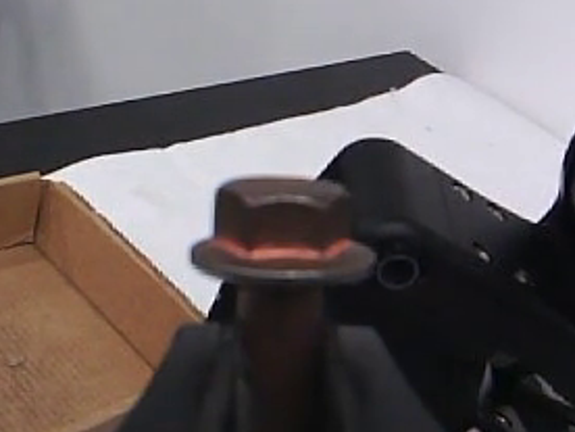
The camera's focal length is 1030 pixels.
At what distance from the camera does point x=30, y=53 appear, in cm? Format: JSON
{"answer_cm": 137}
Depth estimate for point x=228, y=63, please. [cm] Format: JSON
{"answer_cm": 113}
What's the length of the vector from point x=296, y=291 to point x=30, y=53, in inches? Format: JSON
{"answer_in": 52}
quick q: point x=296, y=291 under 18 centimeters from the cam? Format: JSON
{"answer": true}
